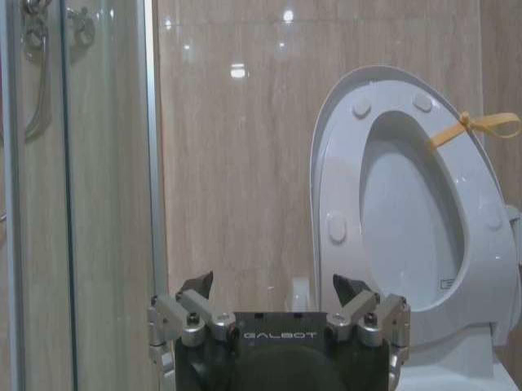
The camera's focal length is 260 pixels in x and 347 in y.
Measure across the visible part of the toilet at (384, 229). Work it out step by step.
True span ≈ 37.0 cm
Edge pixels: (313, 232), (510, 225)
Span in pixels = √((510 - 313)² + (232 - 225)²) = 197 px
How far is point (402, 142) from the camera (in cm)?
58.5
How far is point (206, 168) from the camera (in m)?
0.803
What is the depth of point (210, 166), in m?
0.804
